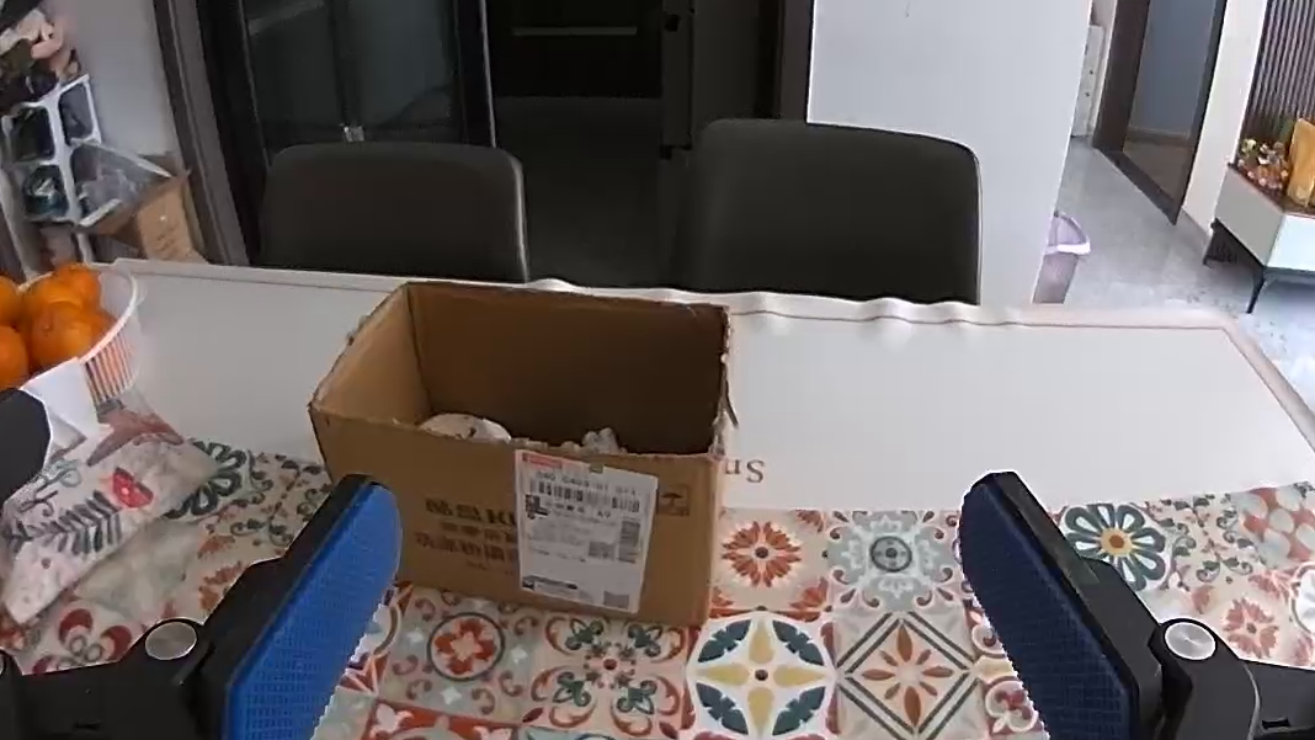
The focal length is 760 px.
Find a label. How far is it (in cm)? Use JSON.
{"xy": [581, 516], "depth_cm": 40.1}
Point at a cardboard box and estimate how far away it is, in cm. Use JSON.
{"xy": [554, 367], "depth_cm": 53.5}
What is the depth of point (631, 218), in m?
2.547
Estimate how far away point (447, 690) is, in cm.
39.8
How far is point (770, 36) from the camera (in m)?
1.635
